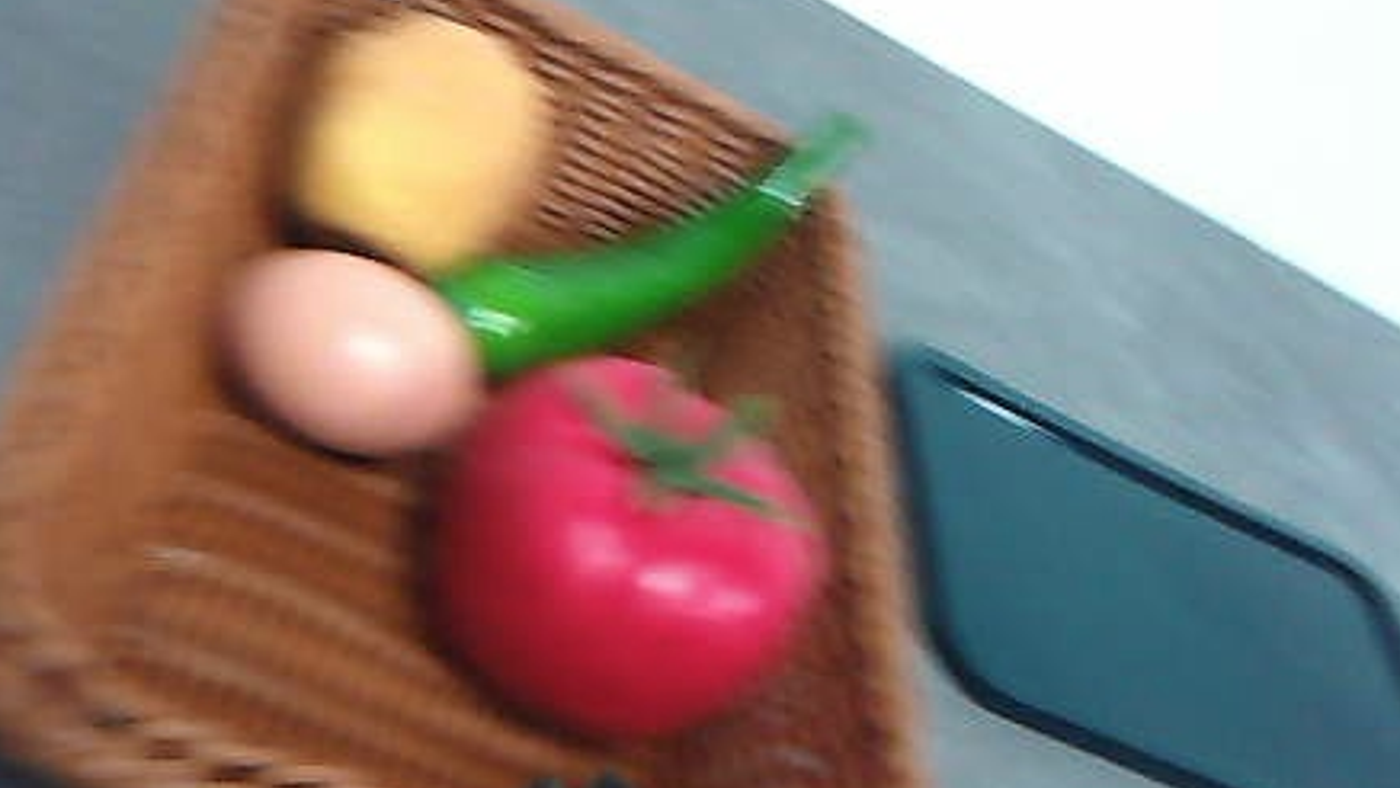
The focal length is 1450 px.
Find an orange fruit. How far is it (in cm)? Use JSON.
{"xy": [424, 136], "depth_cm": 35.7}
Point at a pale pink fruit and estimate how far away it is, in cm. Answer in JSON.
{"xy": [350, 344], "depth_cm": 32.4}
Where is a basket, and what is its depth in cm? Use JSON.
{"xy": [107, 571], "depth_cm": 28.8}
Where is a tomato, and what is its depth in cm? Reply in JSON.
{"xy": [623, 546], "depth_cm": 28.9}
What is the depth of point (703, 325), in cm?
45.2
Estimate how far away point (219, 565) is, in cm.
31.5
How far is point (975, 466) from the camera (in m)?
0.525
